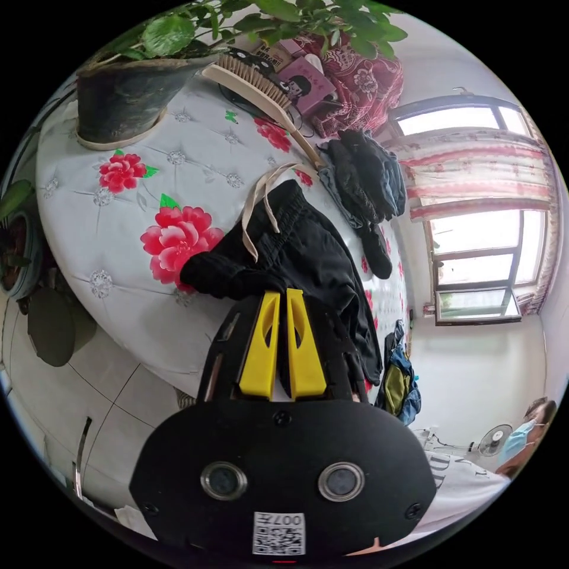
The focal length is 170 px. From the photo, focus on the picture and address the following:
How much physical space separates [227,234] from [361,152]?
647 mm

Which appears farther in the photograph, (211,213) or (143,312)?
(211,213)

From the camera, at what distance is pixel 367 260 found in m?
0.934

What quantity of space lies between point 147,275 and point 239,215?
0.752ft

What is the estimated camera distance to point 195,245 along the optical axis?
10.95 inches

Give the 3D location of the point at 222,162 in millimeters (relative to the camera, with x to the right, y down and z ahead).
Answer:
(-153, -302, 316)

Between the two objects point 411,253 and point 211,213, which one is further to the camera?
point 411,253

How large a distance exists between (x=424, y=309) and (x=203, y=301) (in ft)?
11.576

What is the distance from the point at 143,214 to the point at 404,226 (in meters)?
2.661

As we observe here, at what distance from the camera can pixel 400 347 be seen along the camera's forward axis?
1.332 m

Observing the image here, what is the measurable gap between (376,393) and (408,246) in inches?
82.45

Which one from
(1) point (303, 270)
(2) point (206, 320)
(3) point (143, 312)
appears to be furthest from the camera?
(1) point (303, 270)

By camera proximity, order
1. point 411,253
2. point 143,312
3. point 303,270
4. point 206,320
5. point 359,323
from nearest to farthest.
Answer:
point 143,312
point 206,320
point 303,270
point 359,323
point 411,253

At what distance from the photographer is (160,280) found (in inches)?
8.94

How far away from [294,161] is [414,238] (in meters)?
2.330

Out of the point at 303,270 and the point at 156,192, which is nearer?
the point at 156,192

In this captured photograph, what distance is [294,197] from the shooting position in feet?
1.317

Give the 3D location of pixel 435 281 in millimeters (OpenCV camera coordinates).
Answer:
(2517, -114, 2144)

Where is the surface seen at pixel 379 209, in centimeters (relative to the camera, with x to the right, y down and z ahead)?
(47.4, -40.4, 72.2)

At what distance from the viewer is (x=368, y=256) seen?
912mm

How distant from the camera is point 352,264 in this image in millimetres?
708

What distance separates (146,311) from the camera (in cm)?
20.9

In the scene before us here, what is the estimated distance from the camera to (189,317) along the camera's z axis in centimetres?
26.0
